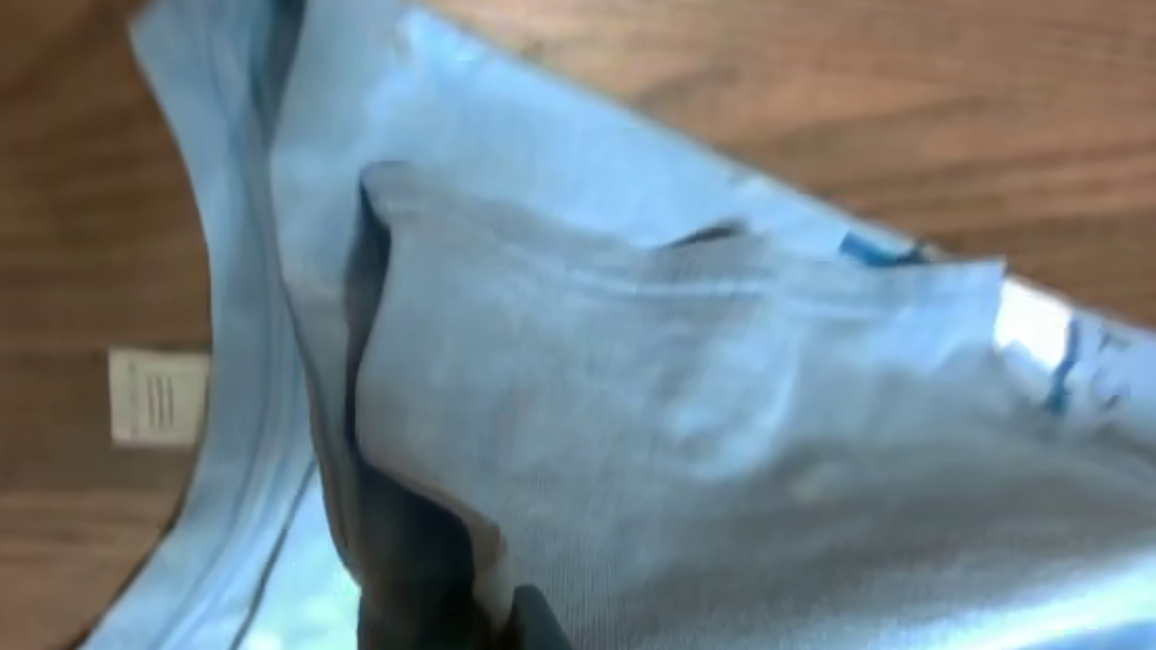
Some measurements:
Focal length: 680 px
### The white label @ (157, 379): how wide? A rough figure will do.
About 2 centimetres, judging by the image.

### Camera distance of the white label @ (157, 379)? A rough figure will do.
It's about 17 centimetres away.

